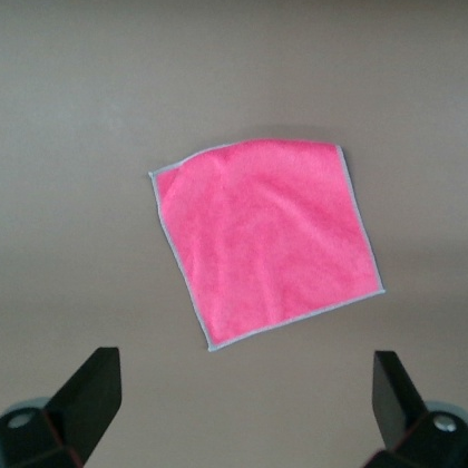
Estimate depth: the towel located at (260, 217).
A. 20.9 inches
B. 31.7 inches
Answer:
A.
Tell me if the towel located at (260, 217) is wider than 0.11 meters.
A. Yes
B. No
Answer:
A.
